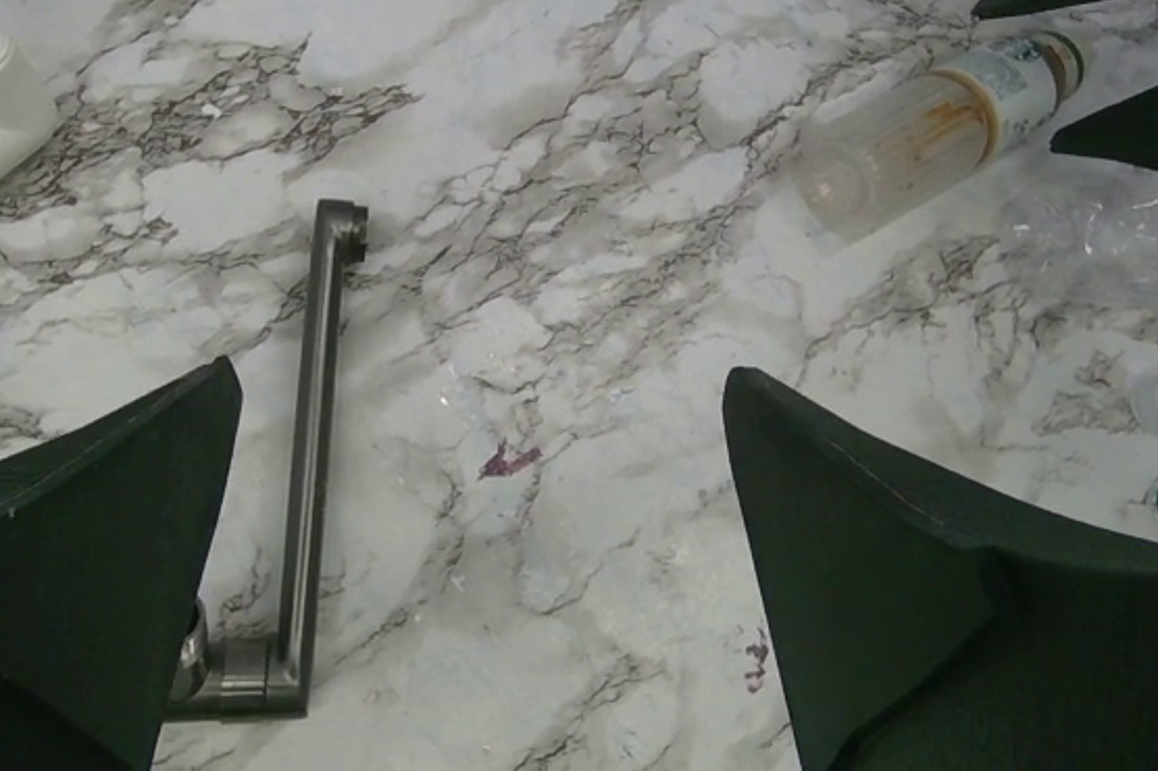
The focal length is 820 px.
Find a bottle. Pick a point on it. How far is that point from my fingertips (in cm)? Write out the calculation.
Where the fingertips would meet: pixel (480, 384), depth ≈ 14.9 cm
Bottle: pixel (869, 165), depth ≈ 36.9 cm
Forward = object depth - fingertip depth = 36.9 - 14.9 = 22.0 cm
Right of the fingertips ≈ 16.6 cm
Down from the fingertips ≈ -7.1 cm
Straight-line distance = √(forward² + right² + down²) = √(22.0² + 16.6² + (-7.1)²) = 28.5 cm
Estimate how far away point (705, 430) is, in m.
0.365
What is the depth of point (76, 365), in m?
0.317
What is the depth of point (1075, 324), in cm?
42.5
